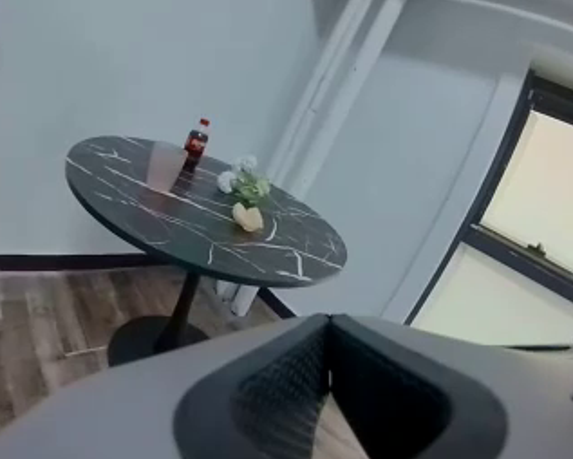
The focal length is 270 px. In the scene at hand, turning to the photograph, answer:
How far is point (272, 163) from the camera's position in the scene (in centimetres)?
126.9

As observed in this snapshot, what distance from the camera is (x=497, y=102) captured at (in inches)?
32.82

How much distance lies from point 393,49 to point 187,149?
1068 mm

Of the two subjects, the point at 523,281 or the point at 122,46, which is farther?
the point at 523,281

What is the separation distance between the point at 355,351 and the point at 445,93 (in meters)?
1.255

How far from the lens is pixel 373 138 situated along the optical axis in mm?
1162

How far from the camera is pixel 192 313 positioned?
129.5cm

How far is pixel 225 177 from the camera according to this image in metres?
0.755

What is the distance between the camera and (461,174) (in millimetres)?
951

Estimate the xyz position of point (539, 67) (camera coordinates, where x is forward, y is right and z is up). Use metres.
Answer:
(0.800, 1.163, 0.711)

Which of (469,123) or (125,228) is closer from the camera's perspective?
(125,228)

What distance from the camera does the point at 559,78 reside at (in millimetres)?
772

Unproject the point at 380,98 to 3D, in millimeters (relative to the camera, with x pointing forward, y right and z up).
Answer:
(1130, 437, 611)

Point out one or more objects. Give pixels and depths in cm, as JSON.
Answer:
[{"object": "cup", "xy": [163, 167], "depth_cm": 55.3}]

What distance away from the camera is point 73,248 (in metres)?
1.083

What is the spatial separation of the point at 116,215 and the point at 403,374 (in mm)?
473

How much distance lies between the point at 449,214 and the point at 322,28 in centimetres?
125.1

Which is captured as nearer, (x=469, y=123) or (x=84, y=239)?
(x=469, y=123)
